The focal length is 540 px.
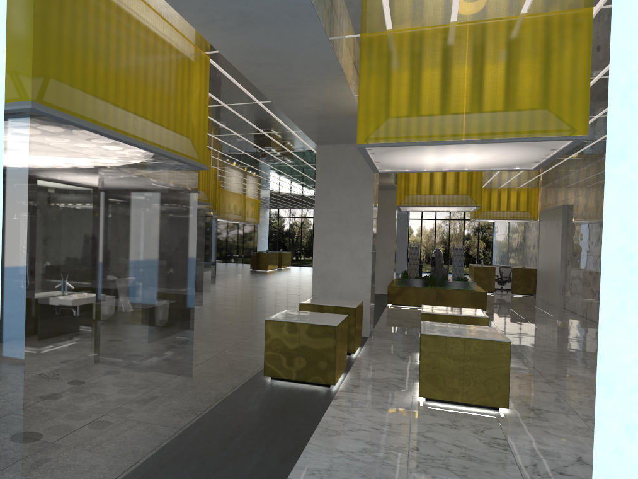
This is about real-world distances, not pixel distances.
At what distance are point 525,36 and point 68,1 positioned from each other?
6.39 m

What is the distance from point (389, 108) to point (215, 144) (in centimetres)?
1085

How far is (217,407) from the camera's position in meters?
8.09

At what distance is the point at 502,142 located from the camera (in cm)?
872

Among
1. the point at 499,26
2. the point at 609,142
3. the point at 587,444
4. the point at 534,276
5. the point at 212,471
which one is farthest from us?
the point at 534,276

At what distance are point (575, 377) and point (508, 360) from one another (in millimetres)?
4051

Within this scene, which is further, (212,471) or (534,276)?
(534,276)

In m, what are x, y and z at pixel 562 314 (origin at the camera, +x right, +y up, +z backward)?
(9.41, -3.01, -24.40)

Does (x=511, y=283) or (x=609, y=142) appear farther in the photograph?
(x=511, y=283)

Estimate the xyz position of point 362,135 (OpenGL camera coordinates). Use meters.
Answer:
(0.66, 1.65, -9.01)

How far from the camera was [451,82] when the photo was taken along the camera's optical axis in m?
8.80

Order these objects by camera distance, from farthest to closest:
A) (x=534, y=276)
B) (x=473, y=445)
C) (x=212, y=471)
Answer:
(x=534, y=276) → (x=473, y=445) → (x=212, y=471)

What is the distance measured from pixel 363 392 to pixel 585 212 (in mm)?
17569

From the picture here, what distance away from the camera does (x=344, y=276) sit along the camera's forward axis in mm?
15749

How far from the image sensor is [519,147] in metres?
9.30

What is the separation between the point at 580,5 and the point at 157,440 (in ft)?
26.6

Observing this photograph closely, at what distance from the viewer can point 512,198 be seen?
33.1 m

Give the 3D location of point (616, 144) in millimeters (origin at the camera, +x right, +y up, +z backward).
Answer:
(264, 87, -571)

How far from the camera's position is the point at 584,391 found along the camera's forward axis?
1124cm

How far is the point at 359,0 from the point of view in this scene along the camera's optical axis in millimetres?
7723

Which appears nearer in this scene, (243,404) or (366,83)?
(243,404)

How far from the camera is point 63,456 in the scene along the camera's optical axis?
5692 mm

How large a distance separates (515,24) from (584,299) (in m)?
17.6
